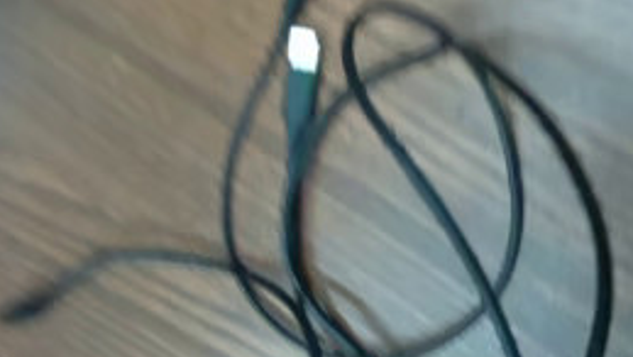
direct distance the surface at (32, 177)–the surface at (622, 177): 32 cm
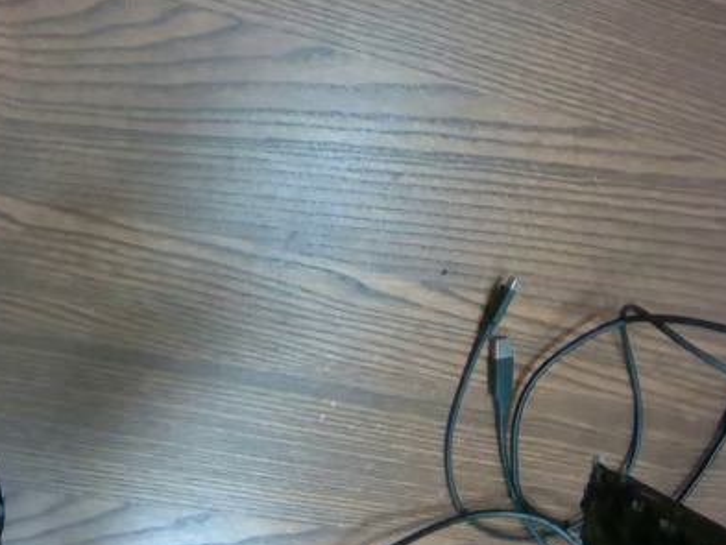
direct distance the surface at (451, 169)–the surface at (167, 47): 18 cm
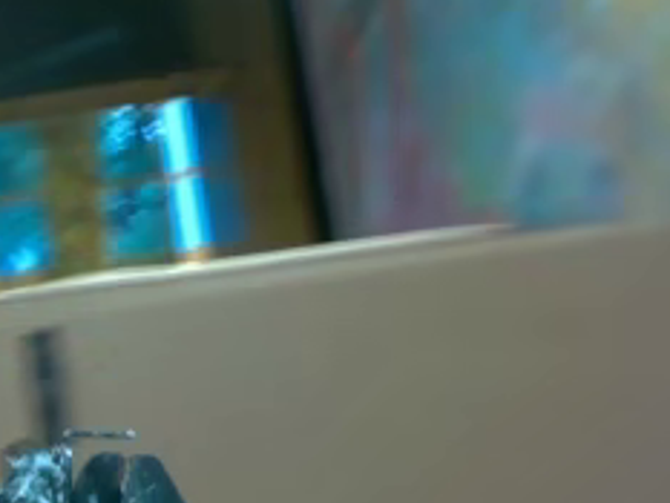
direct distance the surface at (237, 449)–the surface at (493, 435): 13 cm
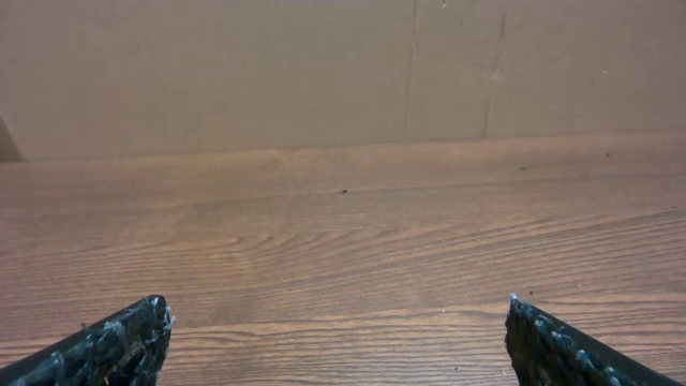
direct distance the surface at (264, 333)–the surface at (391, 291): 12 cm
